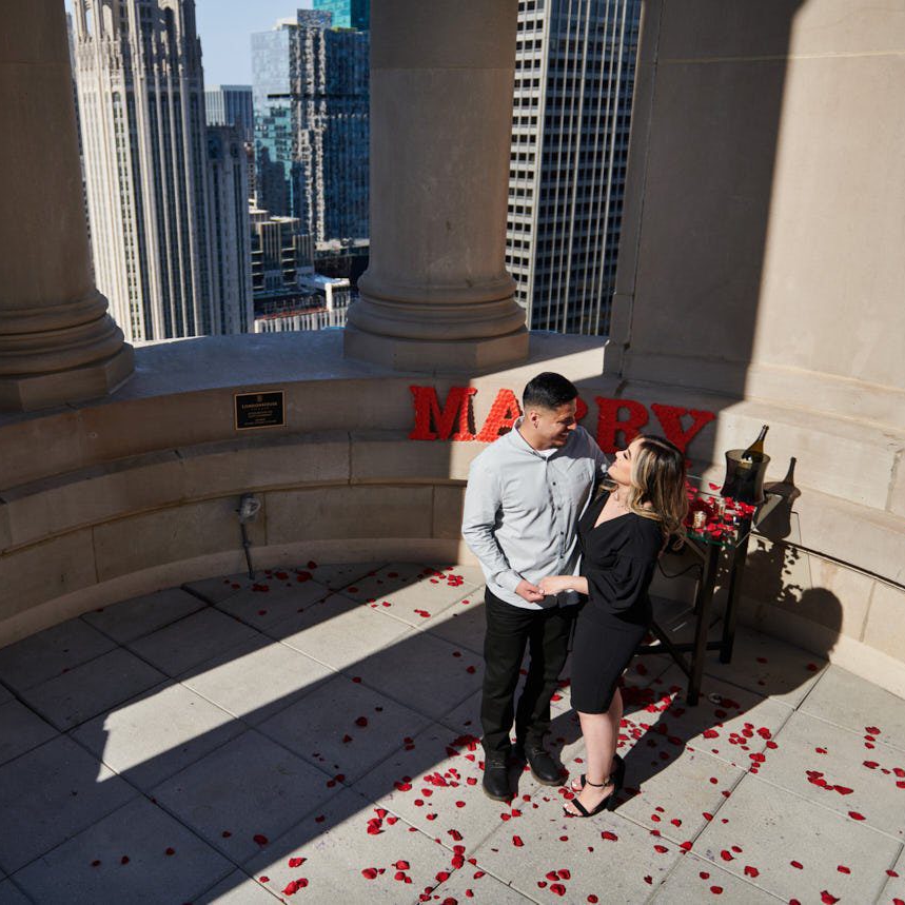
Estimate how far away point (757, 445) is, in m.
8.086
